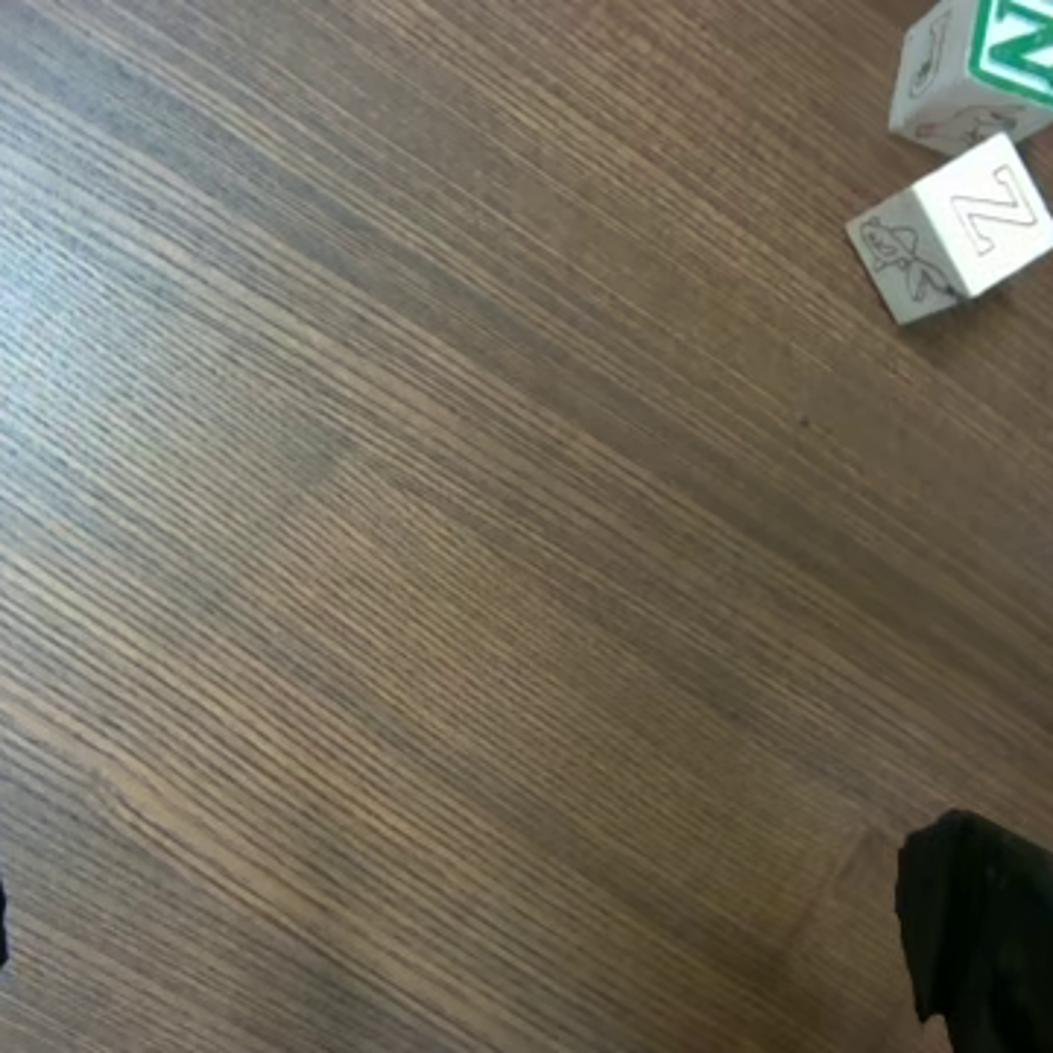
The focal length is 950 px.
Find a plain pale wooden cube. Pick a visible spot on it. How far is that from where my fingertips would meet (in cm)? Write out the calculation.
Where the fingertips would meet: at (460, 865), depth ~ 9.5 cm
Plain pale wooden cube: at (963, 229), depth ~ 22.4 cm
Forward = object depth - fingertip depth = 22.4 - 9.5 = 12.9 cm
Right of the fingertips ~ 11.8 cm
Down from the fingertips ~ -10.5 cm
Total distance = sqrt(forward**2 + right**2 + down**2) = sqrt(12.9**2 + 11.8**2 + (-10.5)**2) = 20.4 cm
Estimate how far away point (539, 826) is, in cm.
23.0
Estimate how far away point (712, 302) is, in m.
0.245
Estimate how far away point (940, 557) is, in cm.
25.3
